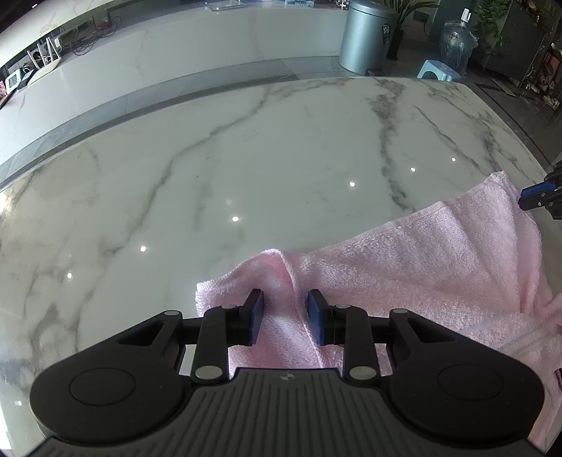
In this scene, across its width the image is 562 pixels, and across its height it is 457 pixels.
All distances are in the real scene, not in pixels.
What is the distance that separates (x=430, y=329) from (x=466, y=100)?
51.0 cm

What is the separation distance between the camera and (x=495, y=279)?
0.587 feet

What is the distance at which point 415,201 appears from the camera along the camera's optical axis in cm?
22.7

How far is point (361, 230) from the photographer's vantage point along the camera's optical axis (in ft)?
0.680

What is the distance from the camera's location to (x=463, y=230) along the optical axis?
0.657ft

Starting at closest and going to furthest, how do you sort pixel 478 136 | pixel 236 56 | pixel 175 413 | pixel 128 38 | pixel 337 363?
1. pixel 175 413
2. pixel 337 363
3. pixel 478 136
4. pixel 128 38
5. pixel 236 56

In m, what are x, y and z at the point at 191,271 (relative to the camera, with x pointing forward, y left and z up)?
(0.181, 0.069, -0.027)

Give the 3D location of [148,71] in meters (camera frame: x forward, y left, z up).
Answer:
(0.941, 0.650, 0.766)

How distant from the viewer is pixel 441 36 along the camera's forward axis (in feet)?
4.485

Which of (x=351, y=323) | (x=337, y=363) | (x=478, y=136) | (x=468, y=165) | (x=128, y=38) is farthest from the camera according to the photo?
(x=128, y=38)

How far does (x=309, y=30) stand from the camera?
3.488 ft

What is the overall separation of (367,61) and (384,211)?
127.0 cm

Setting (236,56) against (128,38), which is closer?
(128,38)

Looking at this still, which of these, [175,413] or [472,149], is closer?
[175,413]

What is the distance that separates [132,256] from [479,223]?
1.034 ft

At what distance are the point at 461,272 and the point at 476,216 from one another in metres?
0.075

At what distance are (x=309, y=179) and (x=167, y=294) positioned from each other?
0.152m

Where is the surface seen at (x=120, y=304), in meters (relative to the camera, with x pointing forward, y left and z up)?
(0.163, 0.124, -0.052)

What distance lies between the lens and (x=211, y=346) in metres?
0.075

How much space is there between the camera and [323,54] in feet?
3.995

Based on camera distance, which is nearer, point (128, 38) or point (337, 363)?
point (337, 363)

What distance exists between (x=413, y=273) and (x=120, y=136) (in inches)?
13.08

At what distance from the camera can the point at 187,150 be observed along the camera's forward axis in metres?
0.239
